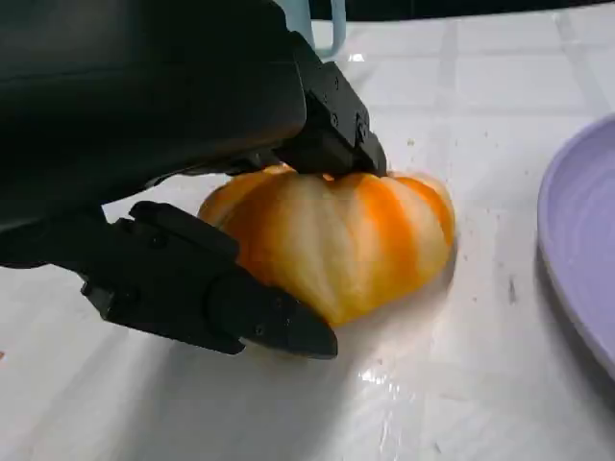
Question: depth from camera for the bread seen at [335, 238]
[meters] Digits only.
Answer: 0.128

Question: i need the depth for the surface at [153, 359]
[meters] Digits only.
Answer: 0.154

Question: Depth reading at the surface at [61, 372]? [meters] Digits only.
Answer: 0.157

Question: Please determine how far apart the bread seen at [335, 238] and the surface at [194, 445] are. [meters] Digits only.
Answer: 0.086

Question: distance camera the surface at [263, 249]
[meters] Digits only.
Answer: 0.125

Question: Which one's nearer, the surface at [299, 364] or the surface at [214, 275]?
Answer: surface at [214, 275]

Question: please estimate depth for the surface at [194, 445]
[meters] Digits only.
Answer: 0.128

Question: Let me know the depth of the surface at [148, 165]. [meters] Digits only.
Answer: 0.064

